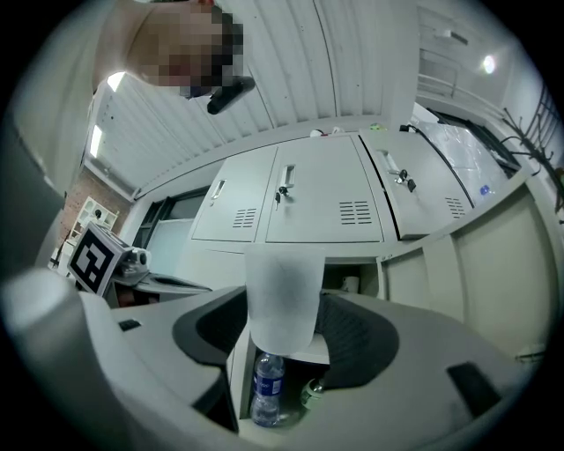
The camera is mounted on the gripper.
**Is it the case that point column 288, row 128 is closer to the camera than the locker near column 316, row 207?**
no

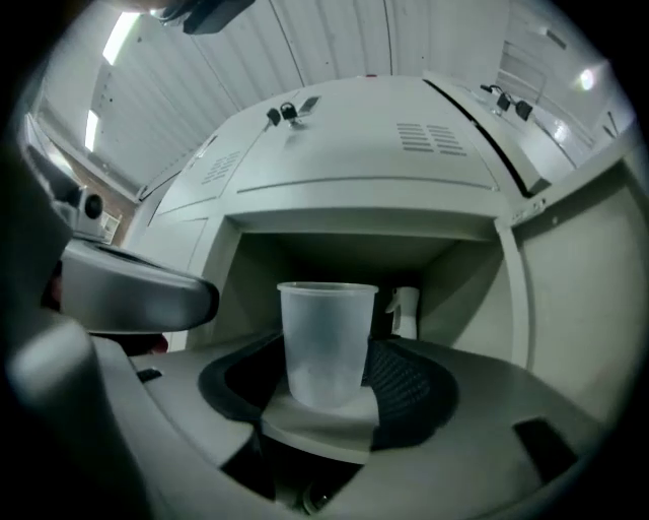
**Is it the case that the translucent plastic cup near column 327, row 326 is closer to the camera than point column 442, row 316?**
yes

